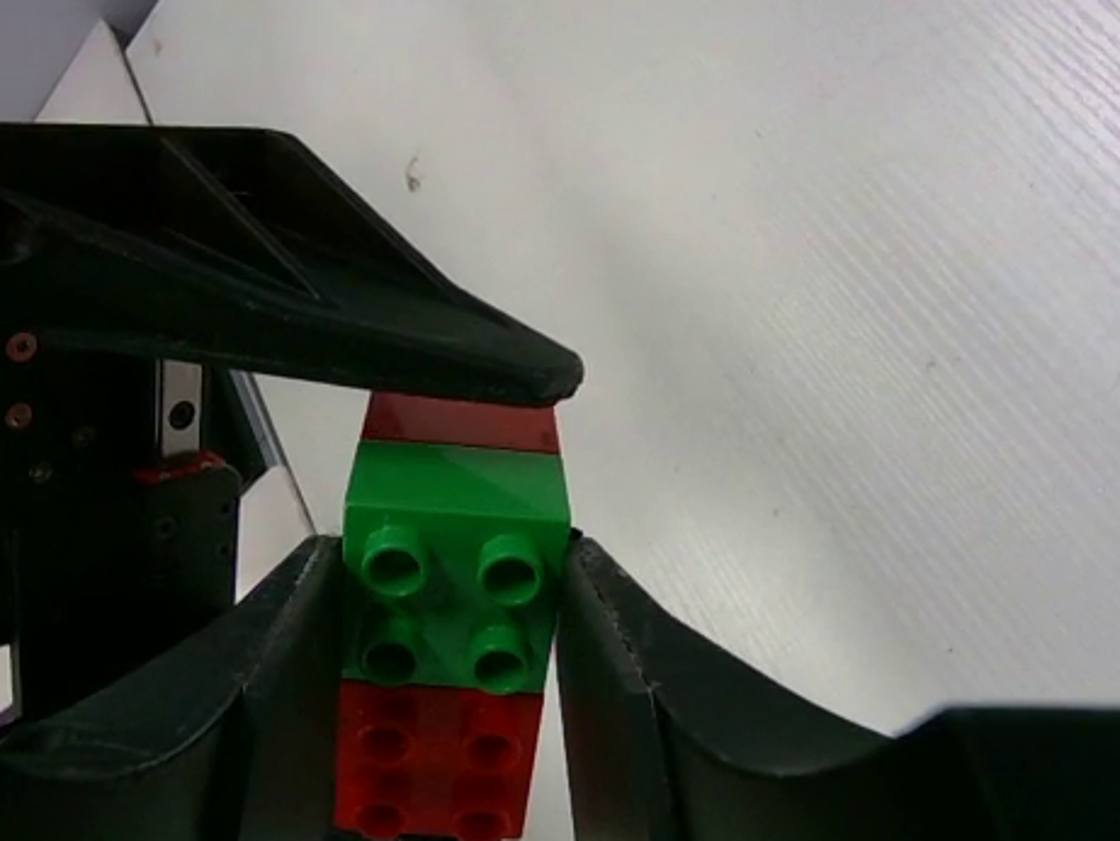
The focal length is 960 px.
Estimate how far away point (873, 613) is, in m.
0.300
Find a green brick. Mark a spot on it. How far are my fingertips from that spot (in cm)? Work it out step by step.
Where the fingertips would meet: at (448, 555), depth ~ 14.9 cm
Green brick: at (453, 528), depth ~ 13.3 cm
Forward = object depth - fingertip depth = 13.3 - 14.9 = -1.6 cm
Right of the fingertips ~ 0.1 cm
Down from the fingertips ~ -0.6 cm
Distance = sqrt(forward**2 + right**2 + down**2) = sqrt((-1.6)**2 + 0.1**2 + (-0.6)**2) = 1.7 cm
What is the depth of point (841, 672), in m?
0.303
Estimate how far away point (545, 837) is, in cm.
36.3
